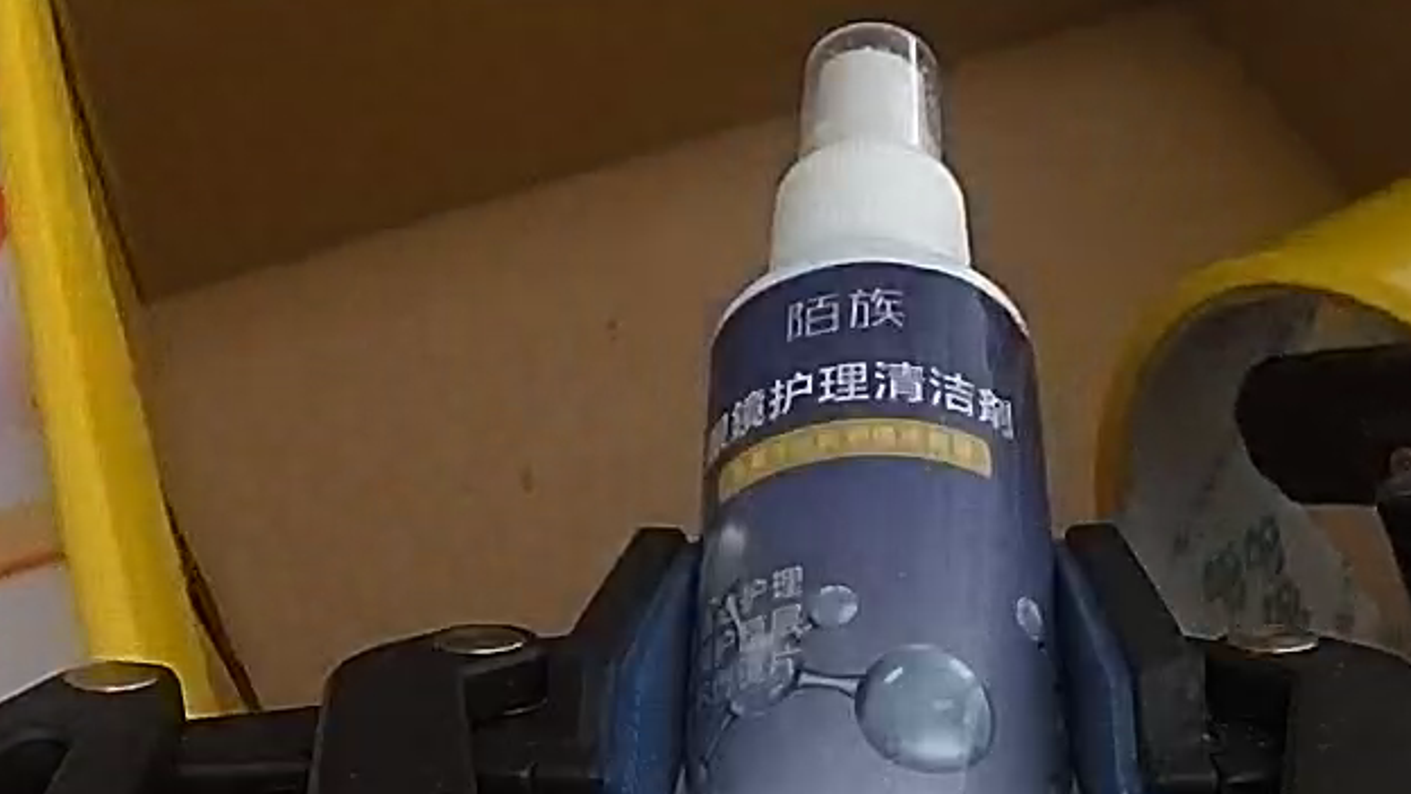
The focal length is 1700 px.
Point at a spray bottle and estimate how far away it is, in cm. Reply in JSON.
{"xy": [876, 548], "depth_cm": 13.2}
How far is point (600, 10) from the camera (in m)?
0.299
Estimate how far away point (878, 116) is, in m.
0.185
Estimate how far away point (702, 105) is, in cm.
33.1
